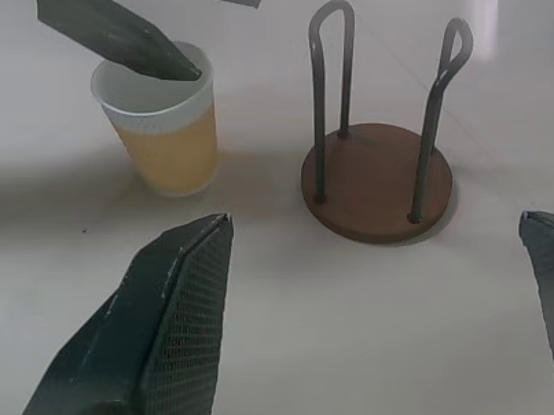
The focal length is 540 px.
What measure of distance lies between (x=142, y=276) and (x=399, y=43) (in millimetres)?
459

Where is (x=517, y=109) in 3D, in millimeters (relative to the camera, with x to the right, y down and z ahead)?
(196, -80, 421)

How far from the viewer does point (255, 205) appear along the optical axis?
0.37 meters

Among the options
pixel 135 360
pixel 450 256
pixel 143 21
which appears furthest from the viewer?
pixel 450 256

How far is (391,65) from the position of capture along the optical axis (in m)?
0.46

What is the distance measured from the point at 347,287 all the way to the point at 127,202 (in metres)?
0.16

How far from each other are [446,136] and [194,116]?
19.5 centimetres

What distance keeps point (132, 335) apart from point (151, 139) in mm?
278

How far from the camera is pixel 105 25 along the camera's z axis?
0.25 meters

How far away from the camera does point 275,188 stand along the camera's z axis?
1.250ft

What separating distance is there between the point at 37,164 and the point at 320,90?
222 mm

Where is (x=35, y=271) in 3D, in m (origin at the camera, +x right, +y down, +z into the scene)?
(-0.151, 0.040, 0.356)

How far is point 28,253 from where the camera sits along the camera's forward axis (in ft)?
1.20

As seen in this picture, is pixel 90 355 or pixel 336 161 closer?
pixel 90 355

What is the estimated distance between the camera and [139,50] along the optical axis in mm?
253

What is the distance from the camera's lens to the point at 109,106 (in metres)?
0.32

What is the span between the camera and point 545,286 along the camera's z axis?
0.300 ft

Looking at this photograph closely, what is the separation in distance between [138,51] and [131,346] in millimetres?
212

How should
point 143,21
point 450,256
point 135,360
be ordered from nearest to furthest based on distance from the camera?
point 135,360 → point 143,21 → point 450,256

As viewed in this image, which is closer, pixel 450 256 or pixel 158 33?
pixel 158 33

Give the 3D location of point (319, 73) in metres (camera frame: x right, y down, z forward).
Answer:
(0.028, -0.086, 0.342)

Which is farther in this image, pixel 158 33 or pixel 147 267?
pixel 158 33

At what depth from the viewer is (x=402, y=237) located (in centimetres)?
34.7
